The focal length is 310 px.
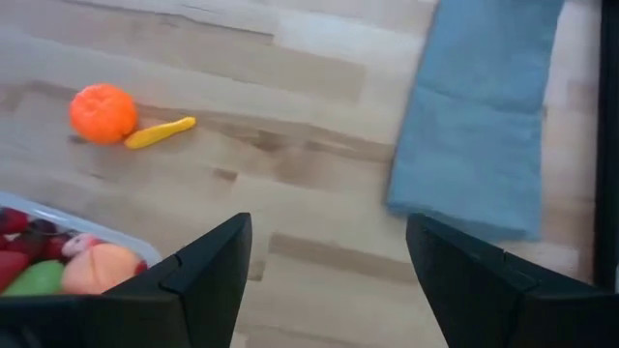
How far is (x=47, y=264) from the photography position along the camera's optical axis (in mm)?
232

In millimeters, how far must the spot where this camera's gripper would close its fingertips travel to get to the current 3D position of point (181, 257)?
55

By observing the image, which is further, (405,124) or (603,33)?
(603,33)

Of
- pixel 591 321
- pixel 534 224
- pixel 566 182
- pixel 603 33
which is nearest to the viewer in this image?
pixel 591 321

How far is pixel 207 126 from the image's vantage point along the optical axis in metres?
0.30

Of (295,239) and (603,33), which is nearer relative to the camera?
(295,239)

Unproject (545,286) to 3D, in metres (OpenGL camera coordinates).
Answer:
(0.046, -0.022, -0.060)

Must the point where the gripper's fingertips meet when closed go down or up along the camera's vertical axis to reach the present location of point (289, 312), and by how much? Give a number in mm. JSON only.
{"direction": "down", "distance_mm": 99}

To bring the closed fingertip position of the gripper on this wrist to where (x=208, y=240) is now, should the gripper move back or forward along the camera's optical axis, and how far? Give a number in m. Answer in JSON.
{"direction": "back", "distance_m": 0.028}

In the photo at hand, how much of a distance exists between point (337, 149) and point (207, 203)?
127 millimetres

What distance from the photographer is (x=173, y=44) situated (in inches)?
12.39

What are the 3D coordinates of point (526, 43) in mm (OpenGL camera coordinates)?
(208, 125, -299)

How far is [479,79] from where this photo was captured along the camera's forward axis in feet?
0.98

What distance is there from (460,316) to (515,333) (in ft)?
0.06

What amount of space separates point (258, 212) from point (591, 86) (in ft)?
1.14

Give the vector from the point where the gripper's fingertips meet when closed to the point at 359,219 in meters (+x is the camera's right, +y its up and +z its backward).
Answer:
(0.034, -0.023, -0.172)

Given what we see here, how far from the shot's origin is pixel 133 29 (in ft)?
1.04

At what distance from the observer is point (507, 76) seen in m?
0.30

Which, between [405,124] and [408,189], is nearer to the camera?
[408,189]

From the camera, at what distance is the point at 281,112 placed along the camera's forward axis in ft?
0.99

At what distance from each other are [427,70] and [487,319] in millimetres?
278

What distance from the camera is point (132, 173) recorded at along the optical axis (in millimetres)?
288

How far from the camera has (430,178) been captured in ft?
0.91

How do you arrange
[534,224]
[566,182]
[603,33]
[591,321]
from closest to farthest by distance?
1. [591,321]
2. [534,224]
3. [566,182]
4. [603,33]

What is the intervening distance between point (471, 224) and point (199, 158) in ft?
0.81

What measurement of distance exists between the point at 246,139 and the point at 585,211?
12.49 inches

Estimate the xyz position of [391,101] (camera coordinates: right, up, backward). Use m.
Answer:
(0.079, 0.069, -0.304)
